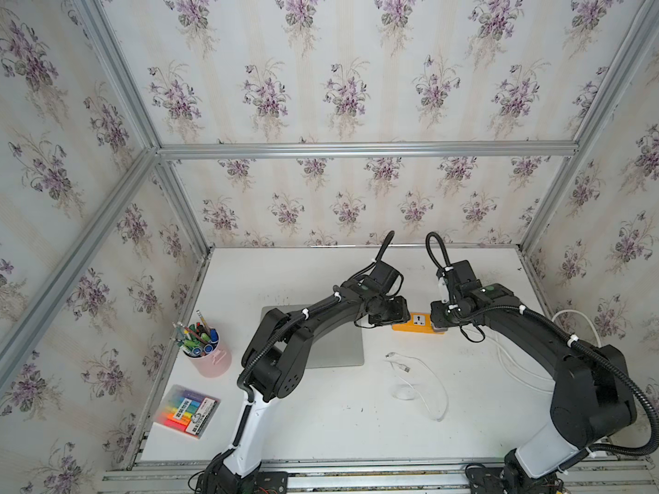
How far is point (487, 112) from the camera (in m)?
0.93
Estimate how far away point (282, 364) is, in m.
0.54
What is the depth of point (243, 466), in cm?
61.7
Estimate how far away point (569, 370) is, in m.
0.45
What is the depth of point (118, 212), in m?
0.76
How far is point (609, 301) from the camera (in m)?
0.89
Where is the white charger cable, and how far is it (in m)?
(409, 369), 0.923 m
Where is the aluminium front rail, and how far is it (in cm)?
(316, 487), 75.3 cm
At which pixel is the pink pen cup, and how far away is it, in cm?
(201, 343), 83.8 cm
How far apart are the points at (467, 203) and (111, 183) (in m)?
1.02
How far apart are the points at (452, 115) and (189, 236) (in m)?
0.92
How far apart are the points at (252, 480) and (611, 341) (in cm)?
93.3
